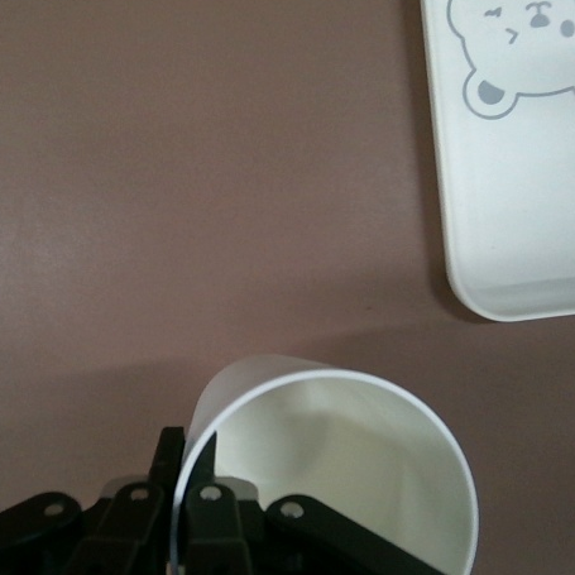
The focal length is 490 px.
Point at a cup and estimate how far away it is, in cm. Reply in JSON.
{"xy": [338, 436], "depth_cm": 19.7}
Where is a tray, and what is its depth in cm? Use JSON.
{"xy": [521, 53], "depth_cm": 27.8}
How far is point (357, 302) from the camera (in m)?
0.287
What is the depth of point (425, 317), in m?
0.287
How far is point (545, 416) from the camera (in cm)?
28.8
